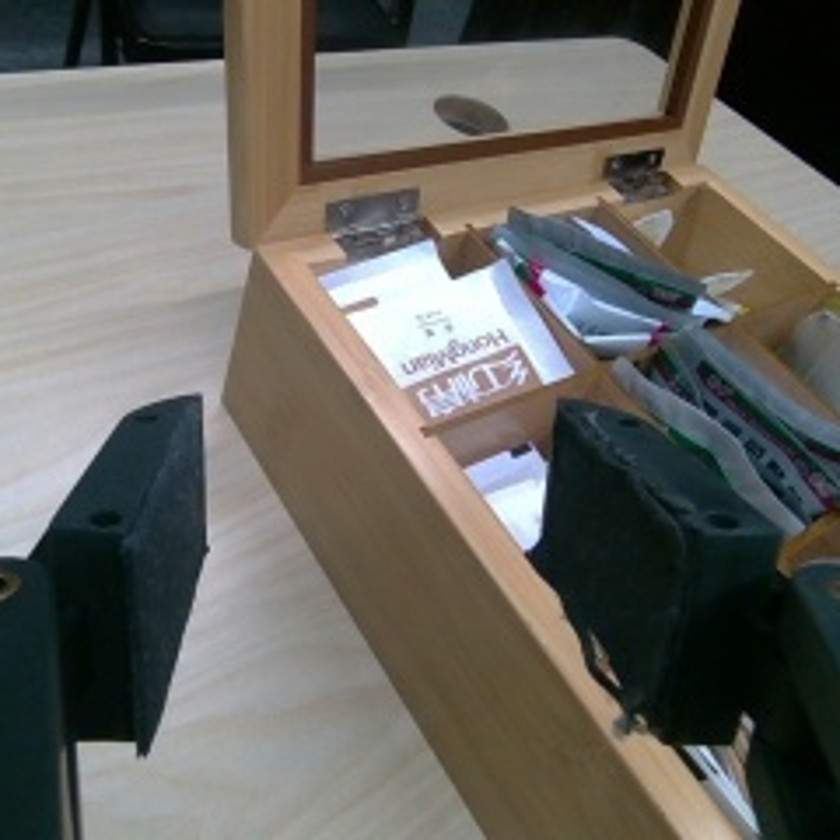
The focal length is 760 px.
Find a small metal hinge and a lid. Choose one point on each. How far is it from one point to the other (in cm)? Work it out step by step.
Small metal hinge: at (372, 225), depth ≈ 25.2 cm
Lid: at (337, 131), depth ≈ 24.8 cm
Difference in the image plane ≈ 3.2 cm
Depth difference = 25.2 - 24.8 = 0.4 cm
Distance = √(difference in the image plane² + depth difference²) = √(3.2² + 0.4²) = 3.2 cm
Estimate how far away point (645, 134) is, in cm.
31.0
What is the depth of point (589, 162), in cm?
29.8
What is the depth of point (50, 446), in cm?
25.8
